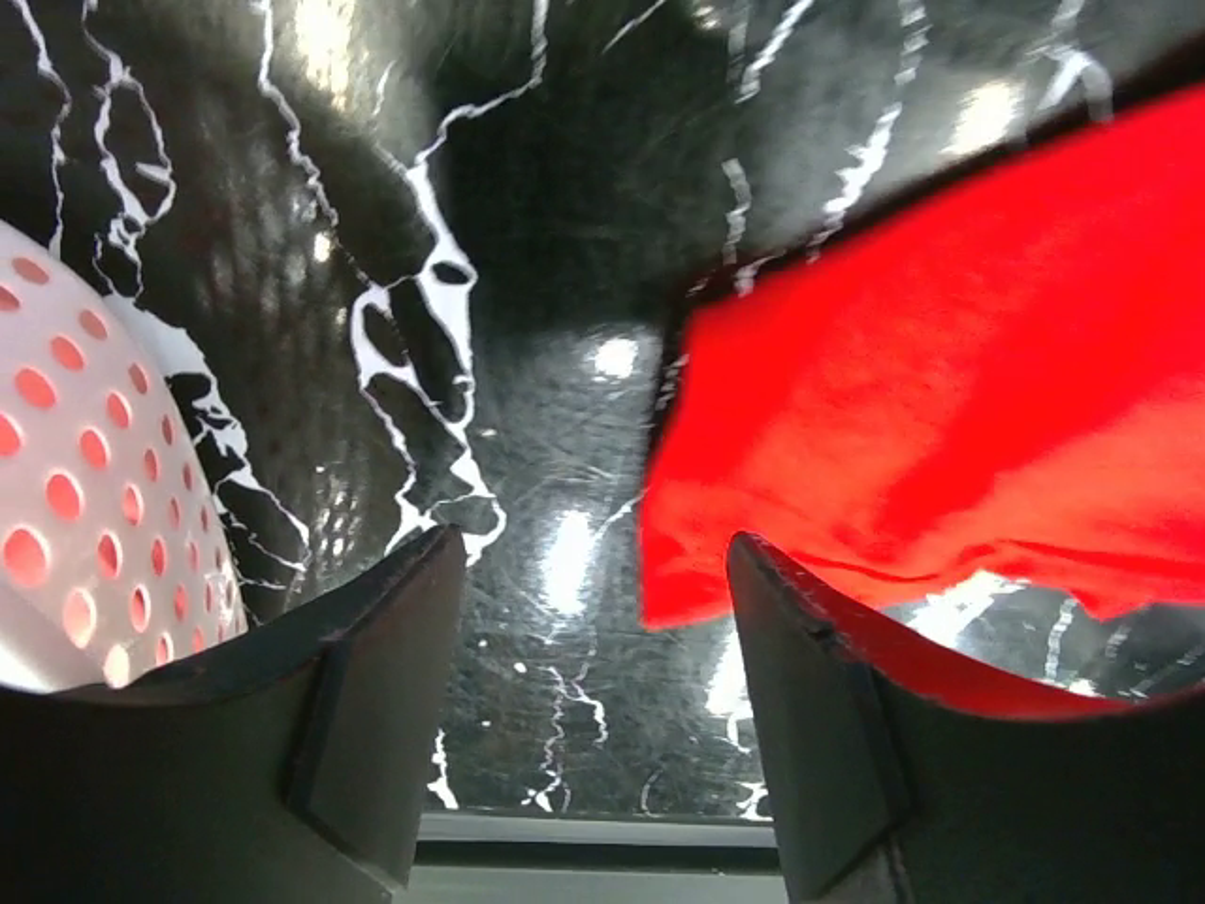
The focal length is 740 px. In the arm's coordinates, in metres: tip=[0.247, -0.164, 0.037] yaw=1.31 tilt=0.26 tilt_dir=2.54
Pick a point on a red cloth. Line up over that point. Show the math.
Red cloth: pixel (961, 396)
Spot straight below the gripper: (586, 470)
Gap right in the image ≈ 0.080 m
Gap up in the image ≈ 0.023 m
Image right, in the arm's axes = (cos(yaw), sin(yaw)) = (cos(1.31), sin(1.31)) = (0.258, 0.966)
Image up, in the arm's axes = (-sin(yaw), cos(yaw)) = (-0.966, 0.258)
Move = gap right × image right + gap up × image up = 0.080 × (0.258, 0.966) + 0.023 × (-0.966, 0.258) = (-0.002, 0.083) m
Goal = tip + move = (0.247, -0.164) + (-0.002, 0.083) = (0.245, -0.081) m
Length of the move = √((-0.002)² + 0.083²) = 0.083 m
Already lined up (within 0.02 m)? 0.083 ≥ 0.02, so no
